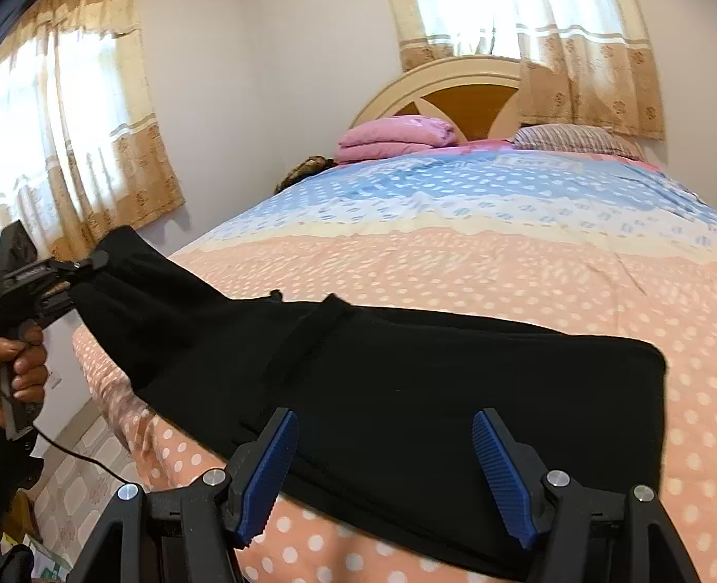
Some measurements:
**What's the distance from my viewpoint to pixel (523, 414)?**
12.9cm.

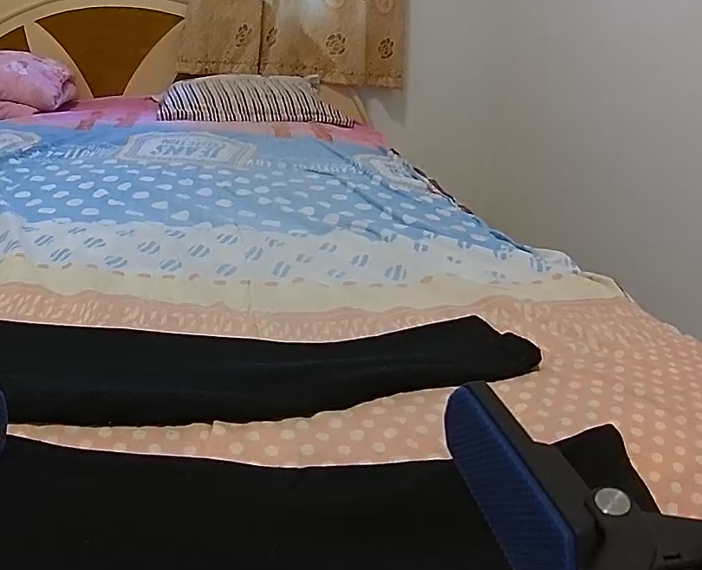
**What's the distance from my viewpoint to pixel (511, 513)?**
9.3cm.

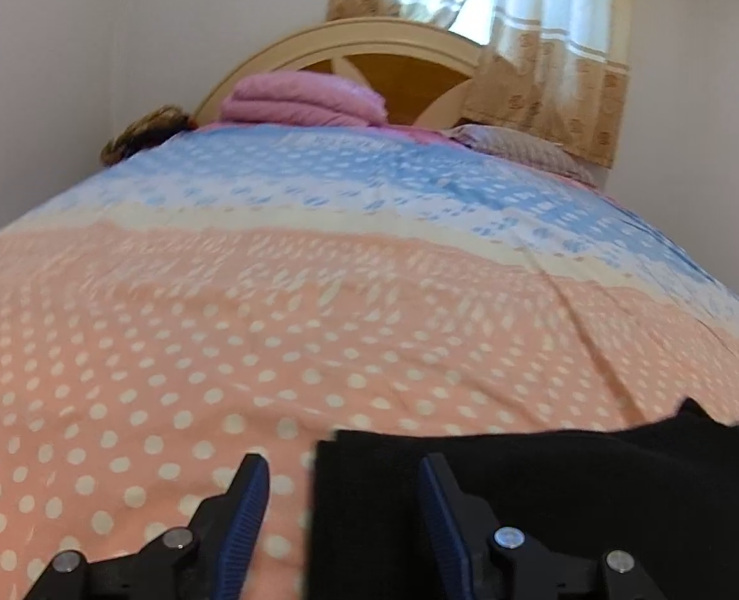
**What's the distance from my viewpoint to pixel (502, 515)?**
12.5cm.

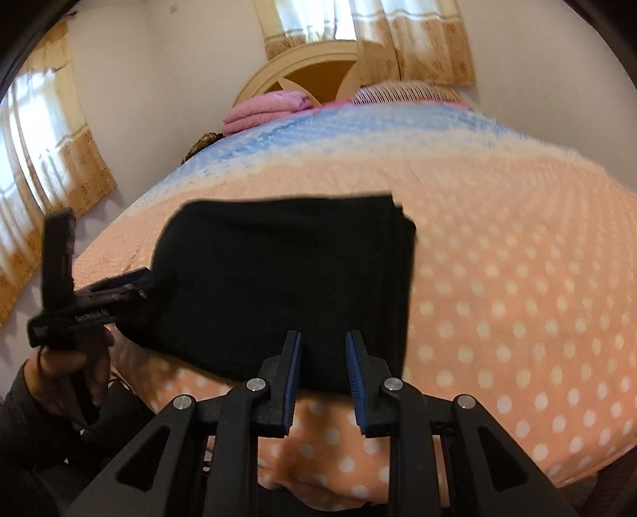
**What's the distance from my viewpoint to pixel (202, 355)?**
15.5cm.

